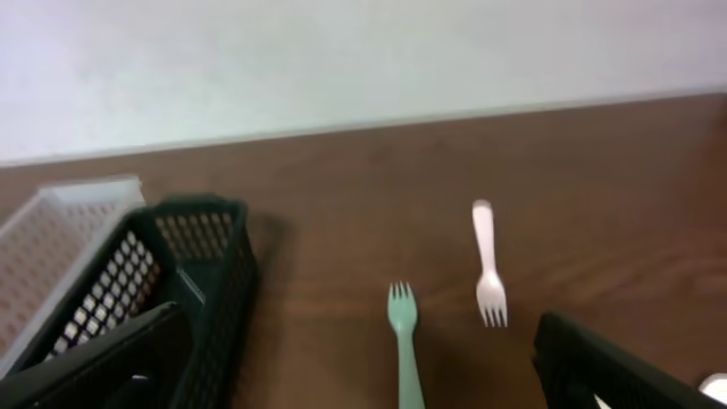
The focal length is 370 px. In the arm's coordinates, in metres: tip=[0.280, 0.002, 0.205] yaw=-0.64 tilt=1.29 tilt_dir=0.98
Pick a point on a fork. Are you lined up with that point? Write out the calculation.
Fork: at (491, 290)
Where the gripper would land, going straight down: below the image
Offset right in the image ≈ 0.085 m
Offset up in the image ≈ 0.159 m
Image right, in the arm's axes = (cos(yaw), sin(yaw)) = (cos(-0.64), sin(-0.64)) = (0.802, -0.597)
Image up, in the arm's axes = (-sin(yaw), cos(yaw)) = (0.597, 0.802)
Move = offset right · image right + offset up · image up = 0.085 · (0.802, -0.597) + 0.159 · (0.597, 0.802) = (0.163, 0.077) m
Target = tip + move = (0.280, 0.002) + (0.163, 0.077) = (0.443, 0.079) m
Length of the move = √(0.163² + 0.077²) = 0.180 m
Lined up (within 0.02 m)? 0.180 ≥ 0.02, so no
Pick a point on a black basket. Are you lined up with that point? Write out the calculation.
Black basket: at (175, 253)
Where the gripper would land, going straight down: below the image
Offset right in the image ≈ -0.233 m
Offset up in the image ≈ 0.211 m
Image right, in the arm's axes = (cos(yaw), sin(yaw)) = (cos(-0.64), sin(-0.64)) = (0.802, -0.597)
Image up, in the arm's axes = (-sin(yaw), cos(yaw)) = (0.597, 0.802)
Move = offset right · image right + offset up · image up = -0.233 · (0.802, -0.597) + 0.211 · (0.597, 0.802) = (-0.061, 0.308) m
Target = tip + move = (0.280, 0.002) + (-0.061, 0.308) = (0.219, 0.310) m
Length of the move = √((-0.061)² + 0.308²) = 0.314 m
Lined up (within 0.02 m)? 0.314 ≥ 0.02, so no
